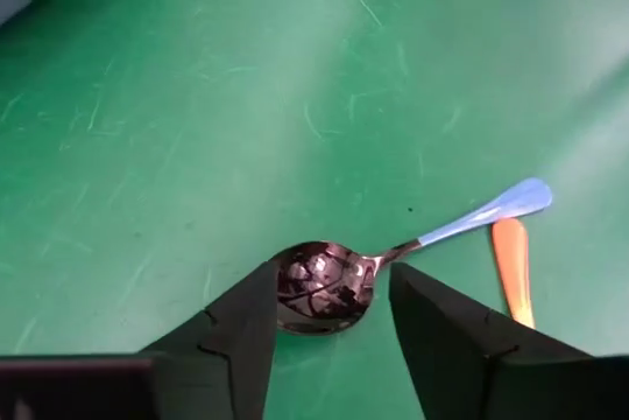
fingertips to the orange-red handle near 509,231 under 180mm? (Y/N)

Y

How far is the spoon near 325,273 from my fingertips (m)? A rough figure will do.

0.03m

